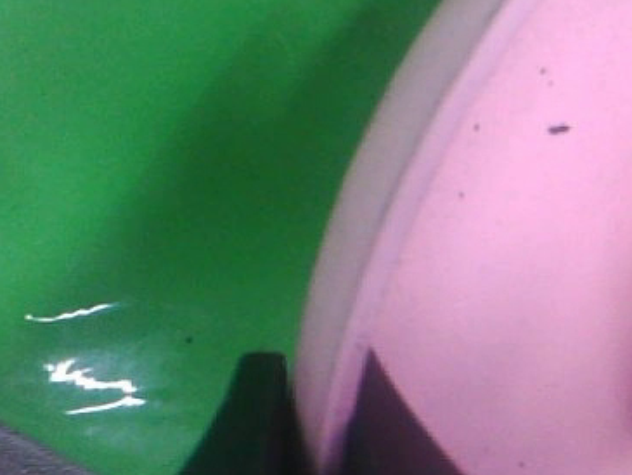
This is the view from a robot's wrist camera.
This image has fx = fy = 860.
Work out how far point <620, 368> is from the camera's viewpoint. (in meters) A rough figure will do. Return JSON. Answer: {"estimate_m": 0.15}
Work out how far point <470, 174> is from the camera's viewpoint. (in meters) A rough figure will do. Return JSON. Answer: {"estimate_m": 0.12}
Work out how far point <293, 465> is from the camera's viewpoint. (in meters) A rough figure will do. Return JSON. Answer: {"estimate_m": 0.11}
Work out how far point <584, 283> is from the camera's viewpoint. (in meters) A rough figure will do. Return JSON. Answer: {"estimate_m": 0.14}
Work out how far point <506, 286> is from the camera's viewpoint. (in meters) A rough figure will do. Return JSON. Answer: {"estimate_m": 0.13}
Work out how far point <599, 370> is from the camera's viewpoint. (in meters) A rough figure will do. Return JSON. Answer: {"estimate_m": 0.14}
